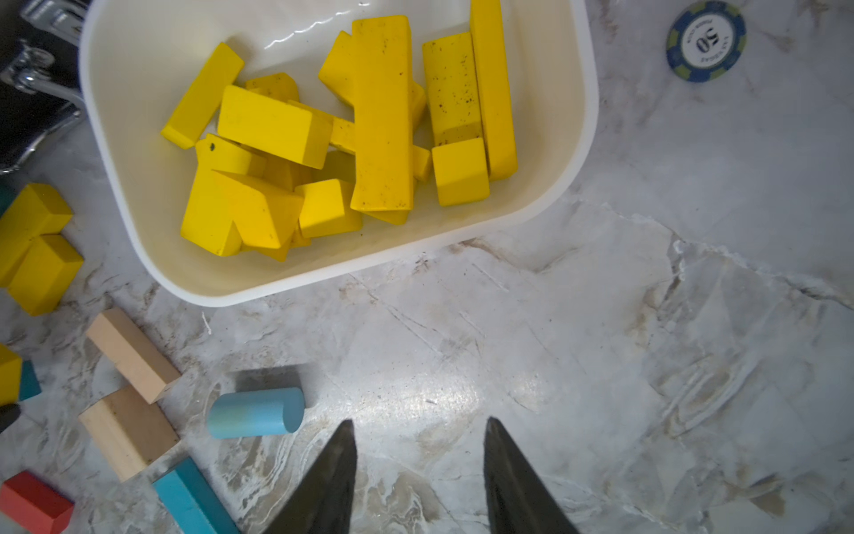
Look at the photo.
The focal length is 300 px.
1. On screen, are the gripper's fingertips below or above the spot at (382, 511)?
above
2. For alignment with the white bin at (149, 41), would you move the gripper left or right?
left
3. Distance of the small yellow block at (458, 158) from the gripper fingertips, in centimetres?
around 13.1 centimetres
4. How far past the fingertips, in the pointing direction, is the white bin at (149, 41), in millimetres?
around 139 millimetres
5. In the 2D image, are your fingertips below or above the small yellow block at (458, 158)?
below
